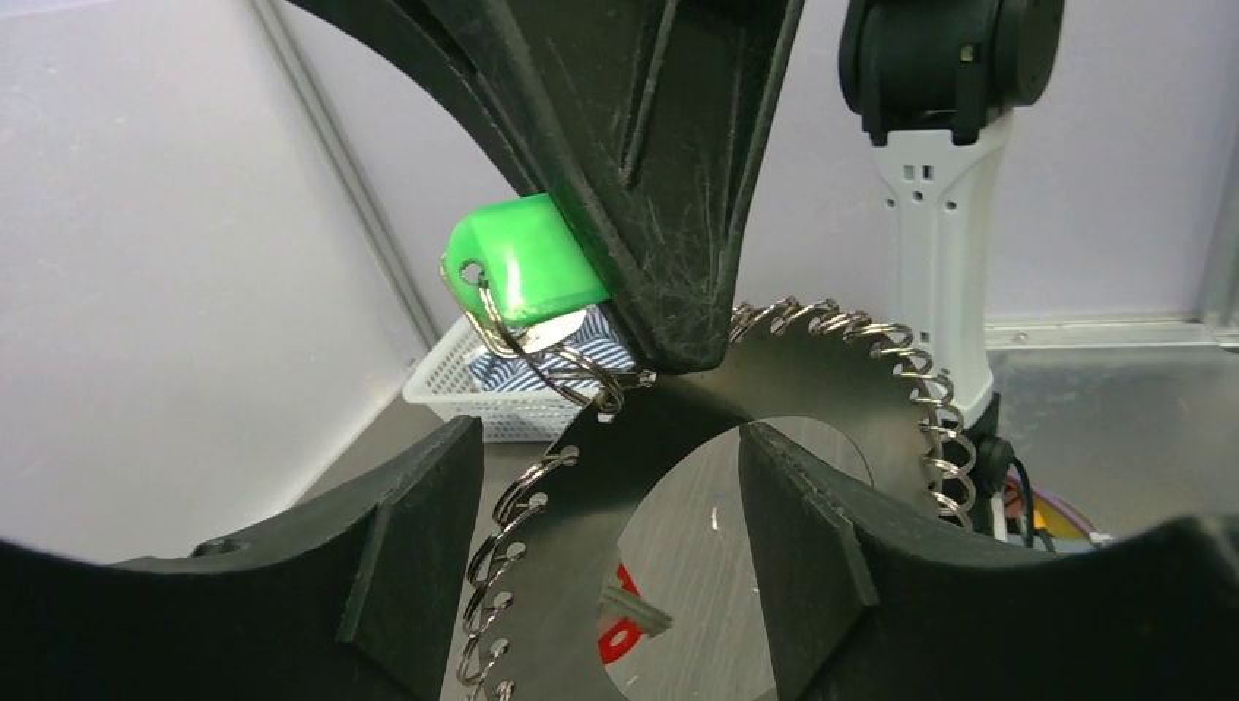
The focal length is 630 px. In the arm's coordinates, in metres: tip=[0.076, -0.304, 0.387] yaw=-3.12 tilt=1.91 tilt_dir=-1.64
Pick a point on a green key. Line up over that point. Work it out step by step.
Green key: at (509, 241)
Going straight down, the gripper lands at: (608, 430)
Offset right in the image ≈ -0.001 m
Offset up in the image ≈ -0.019 m, after correcting for the viewing angle (in raw pixels, the point is above the landing spot)
Image right, in the arm's axes = (cos(yaw), sin(yaw)) = (cos(-3.12), sin(-3.12)) = (-1.000, -0.022)
Image up, in the arm's axes = (-sin(yaw), cos(yaw)) = (0.022, -1.000)
Move = offset right * image right + offset up * image up = -0.001 * (-1.000, -0.022) + (-0.019) * (0.022, -1.000) = (0.001, 0.019) m
New position = tip + move = (0.076, -0.304) + (0.001, 0.019) = (0.077, -0.285) m
Distance to move = sqrt(0.001^2 + 0.019^2) = 0.019 m
Already lined up (within 0.02 m)? 0.019 < 0.02, so yes
